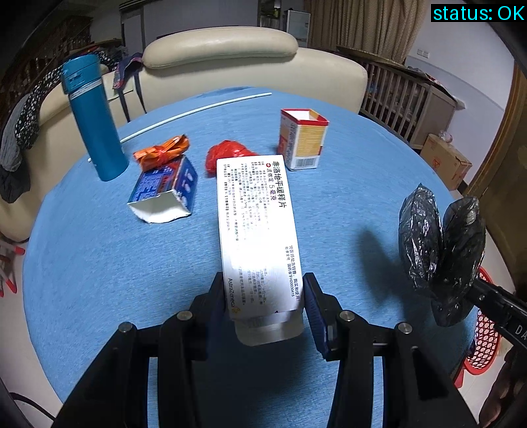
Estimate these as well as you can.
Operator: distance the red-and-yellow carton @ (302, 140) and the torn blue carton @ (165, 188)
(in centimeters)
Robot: Approx. 17.5 cm.
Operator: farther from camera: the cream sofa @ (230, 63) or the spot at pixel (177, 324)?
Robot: The cream sofa @ (230, 63).
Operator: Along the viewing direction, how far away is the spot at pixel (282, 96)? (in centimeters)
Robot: Approx. 53.5 cm.
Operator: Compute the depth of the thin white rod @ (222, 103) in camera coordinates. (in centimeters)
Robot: Approx. 46.6 cm.
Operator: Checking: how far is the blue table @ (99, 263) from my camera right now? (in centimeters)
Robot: Approx. 17.4 cm.
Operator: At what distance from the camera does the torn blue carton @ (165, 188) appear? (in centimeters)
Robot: Approx. 19.1 cm.
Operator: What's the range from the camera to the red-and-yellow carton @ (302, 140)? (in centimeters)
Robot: Approx. 24.2 cm.
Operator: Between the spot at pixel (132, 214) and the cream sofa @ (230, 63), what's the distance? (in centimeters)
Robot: Approx. 57.3 cm.
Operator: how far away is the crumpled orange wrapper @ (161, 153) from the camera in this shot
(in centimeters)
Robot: Approx. 20.5 cm.
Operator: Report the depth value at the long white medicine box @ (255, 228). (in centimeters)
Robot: Approx. 11.5 cm.
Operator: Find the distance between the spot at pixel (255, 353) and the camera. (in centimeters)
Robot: Approx. 13.7 cm.
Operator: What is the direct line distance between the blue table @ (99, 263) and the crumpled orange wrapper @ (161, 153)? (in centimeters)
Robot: Approx. 15.0 cm.
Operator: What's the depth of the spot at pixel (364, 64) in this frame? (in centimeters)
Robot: Approx. 147.3 cm.
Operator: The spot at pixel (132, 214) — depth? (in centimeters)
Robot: Approx. 22.2 cm.
